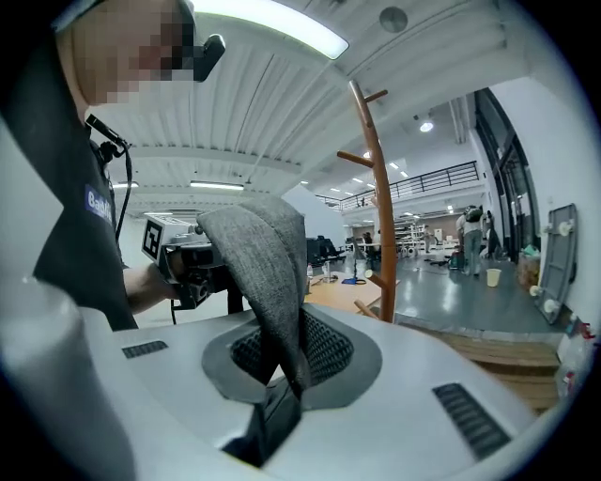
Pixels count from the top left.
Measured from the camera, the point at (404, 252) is 503.6cm away.
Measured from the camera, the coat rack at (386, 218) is 27.3cm away.
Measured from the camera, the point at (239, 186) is 302.7cm away.
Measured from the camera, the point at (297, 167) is 294.5cm away.
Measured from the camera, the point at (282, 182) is 373.9cm away.
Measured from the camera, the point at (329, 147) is 218.6cm away.
